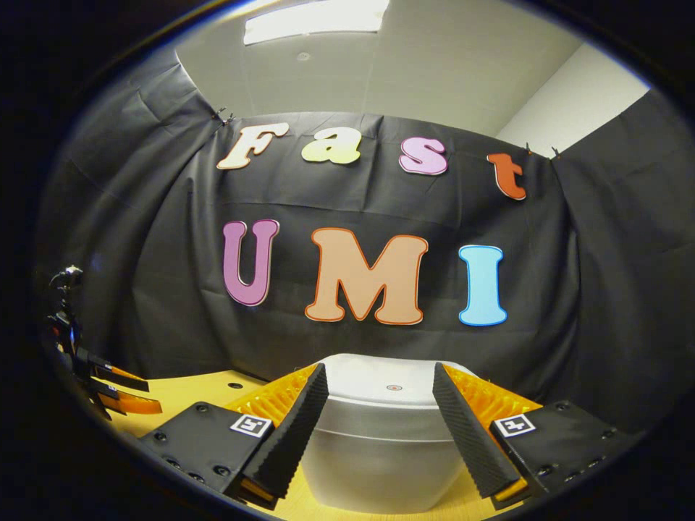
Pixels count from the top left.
* **measured depth of the spot at pixel (200, 215) (centimeters):** 75.7
* **distance camera to the spot at pixel (451, 422) (centimeters):** 8.5
* **the spot at pixel (529, 239) distance from lens (centimeters):** 63.9
* **depth to the spot at pixel (520, 126) (centimeters):** 125.6
* **the spot at pixel (349, 244) ↔ the spot at pixel (451, 422) distance (centimeters):** 60.3
